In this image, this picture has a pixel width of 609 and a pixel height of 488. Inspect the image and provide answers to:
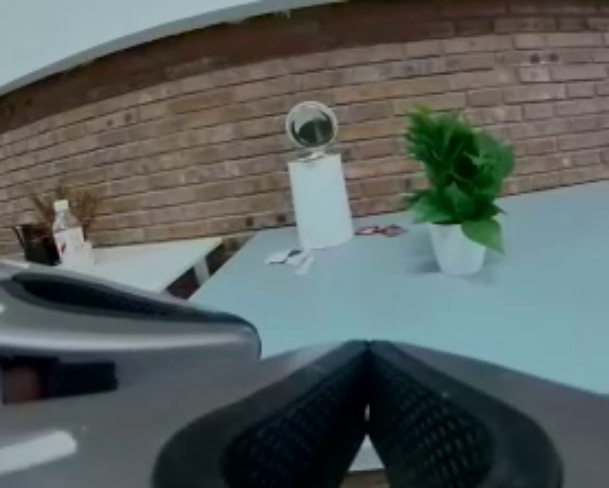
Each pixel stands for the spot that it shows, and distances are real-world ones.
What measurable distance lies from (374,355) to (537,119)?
1.075 m

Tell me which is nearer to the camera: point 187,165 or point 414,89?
point 414,89

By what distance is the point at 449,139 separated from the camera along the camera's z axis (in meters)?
0.442

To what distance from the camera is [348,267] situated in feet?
2.157

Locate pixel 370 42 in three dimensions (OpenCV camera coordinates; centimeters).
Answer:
(17.9, -58.7, 84.2)

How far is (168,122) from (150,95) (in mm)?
113

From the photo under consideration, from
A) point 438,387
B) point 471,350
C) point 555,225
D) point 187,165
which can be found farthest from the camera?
point 187,165

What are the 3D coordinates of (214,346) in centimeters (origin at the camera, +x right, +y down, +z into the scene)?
(-3.2, 3.6, 11.8)

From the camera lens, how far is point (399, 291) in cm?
52.2

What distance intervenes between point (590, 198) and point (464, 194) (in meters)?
0.590

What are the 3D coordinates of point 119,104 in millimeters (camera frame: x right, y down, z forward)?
(-653, -450, 1037)

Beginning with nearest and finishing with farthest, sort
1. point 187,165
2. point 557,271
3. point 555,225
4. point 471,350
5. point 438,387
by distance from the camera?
point 438,387 → point 471,350 → point 557,271 → point 555,225 → point 187,165

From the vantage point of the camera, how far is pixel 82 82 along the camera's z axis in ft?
3.404

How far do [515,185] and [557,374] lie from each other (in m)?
0.812

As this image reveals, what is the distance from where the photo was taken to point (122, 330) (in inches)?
3.73

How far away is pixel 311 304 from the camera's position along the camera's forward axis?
0.544 meters

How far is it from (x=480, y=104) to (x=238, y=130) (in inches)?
29.64

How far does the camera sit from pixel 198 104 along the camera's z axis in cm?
98.9

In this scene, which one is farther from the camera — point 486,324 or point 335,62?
point 335,62

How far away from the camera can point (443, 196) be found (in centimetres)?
49.3

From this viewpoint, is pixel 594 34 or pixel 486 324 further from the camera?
pixel 594 34

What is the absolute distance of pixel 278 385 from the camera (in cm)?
8.1

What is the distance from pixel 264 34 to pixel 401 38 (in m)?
0.417
